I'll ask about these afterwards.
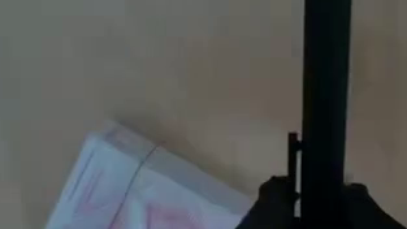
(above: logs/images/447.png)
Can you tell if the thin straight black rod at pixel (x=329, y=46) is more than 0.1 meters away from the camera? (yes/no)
no

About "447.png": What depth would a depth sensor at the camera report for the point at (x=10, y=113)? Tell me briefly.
0.153 meters.

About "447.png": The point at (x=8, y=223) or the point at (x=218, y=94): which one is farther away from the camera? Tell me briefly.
I'd go with the point at (x=8, y=223).

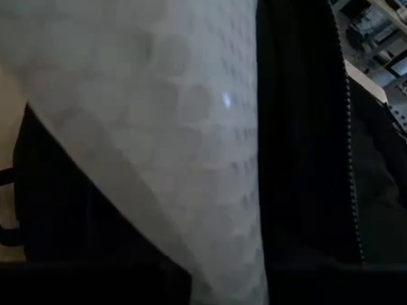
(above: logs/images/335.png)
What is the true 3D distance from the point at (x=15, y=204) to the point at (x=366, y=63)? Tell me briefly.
I get 4.157 meters.

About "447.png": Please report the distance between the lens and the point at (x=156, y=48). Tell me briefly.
The point at (x=156, y=48) sits about 0.138 meters away.

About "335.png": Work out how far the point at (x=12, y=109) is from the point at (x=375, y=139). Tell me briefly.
~0.562 meters

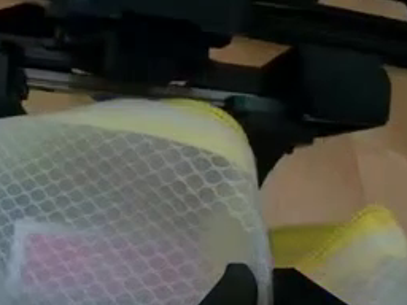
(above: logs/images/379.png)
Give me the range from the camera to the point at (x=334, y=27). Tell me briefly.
0.550 meters from the camera.

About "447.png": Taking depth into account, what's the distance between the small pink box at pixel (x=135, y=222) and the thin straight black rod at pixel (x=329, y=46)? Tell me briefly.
They're about 0.092 meters apart.

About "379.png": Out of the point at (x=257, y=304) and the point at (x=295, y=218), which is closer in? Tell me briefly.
The point at (x=257, y=304) is closer.

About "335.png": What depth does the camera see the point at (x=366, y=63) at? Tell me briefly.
It's about 3.630 meters away.

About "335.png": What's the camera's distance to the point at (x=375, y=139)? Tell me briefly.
0.545 meters.

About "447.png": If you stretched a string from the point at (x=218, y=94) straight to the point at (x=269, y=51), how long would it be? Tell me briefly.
About 0.022 meters.

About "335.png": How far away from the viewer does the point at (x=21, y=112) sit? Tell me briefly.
Roughly 0.208 meters.

